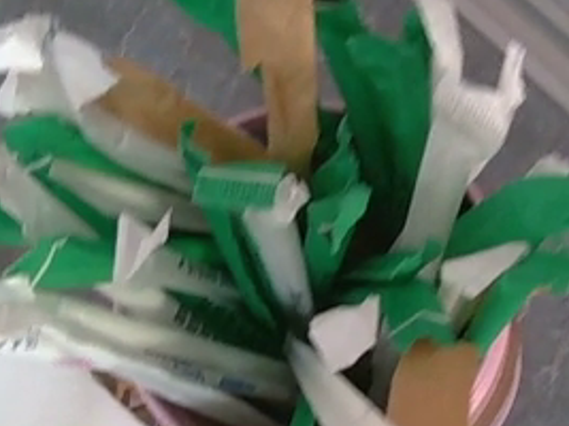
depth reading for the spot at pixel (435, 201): 17.8 cm
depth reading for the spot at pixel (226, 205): 15.3 cm
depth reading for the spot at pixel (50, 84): 18.2 cm
